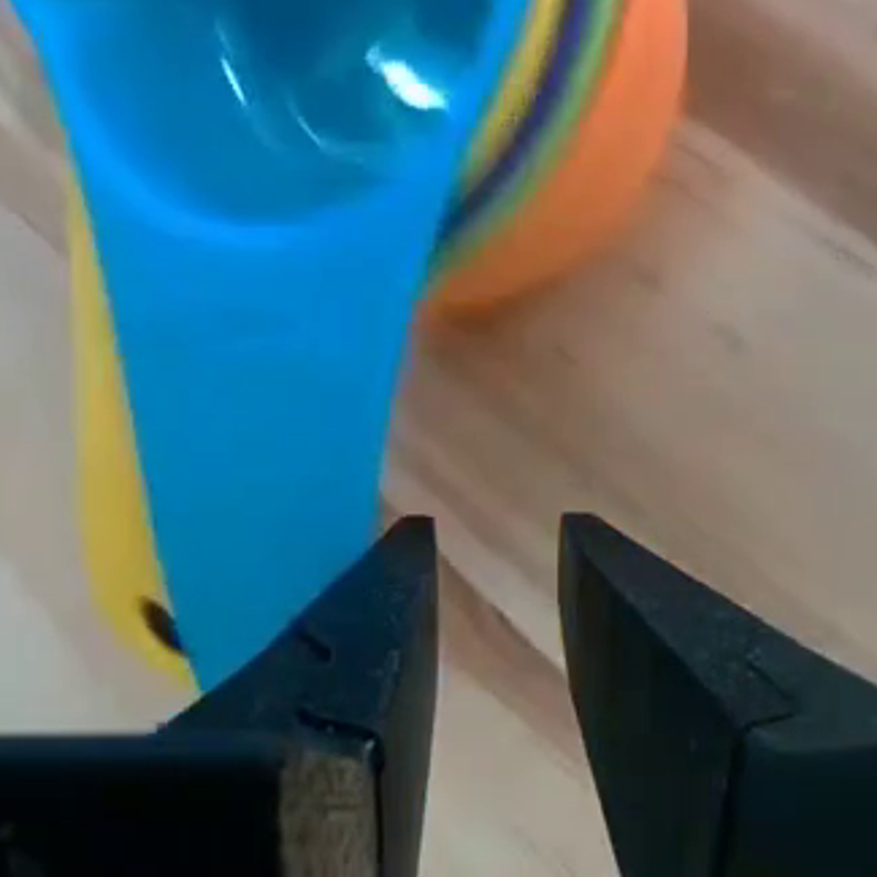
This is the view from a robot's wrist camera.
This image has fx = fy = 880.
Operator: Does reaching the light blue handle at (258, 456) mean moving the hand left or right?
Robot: Left
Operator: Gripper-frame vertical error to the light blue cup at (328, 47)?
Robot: Up: 5.9 cm
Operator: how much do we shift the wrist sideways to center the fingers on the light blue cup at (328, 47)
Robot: Left: 2.5 cm
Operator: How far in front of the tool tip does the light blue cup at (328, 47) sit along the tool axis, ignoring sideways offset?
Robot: 4.9 cm
